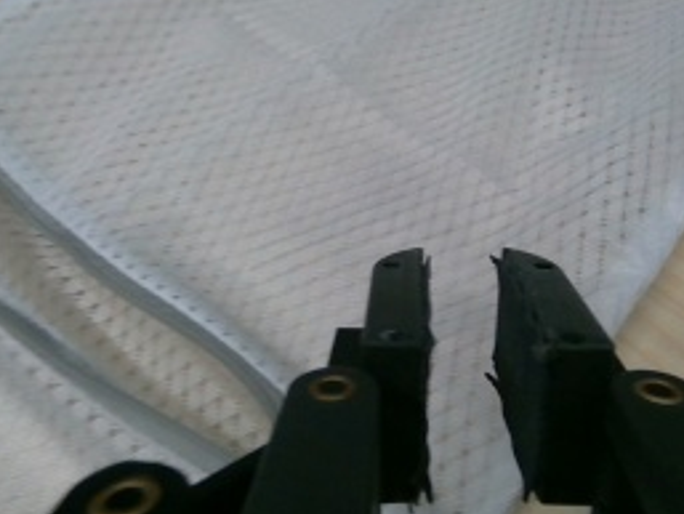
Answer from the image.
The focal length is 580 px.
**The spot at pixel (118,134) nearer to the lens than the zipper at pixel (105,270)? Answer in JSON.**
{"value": false}

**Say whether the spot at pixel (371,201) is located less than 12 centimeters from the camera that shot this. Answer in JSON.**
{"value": false}

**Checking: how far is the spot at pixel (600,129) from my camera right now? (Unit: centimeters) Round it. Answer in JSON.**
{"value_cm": 20}

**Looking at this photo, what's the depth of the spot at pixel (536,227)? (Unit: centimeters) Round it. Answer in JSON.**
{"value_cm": 19}

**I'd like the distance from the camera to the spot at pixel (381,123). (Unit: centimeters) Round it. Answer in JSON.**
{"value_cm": 21}

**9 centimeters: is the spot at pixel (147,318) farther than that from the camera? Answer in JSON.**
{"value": true}

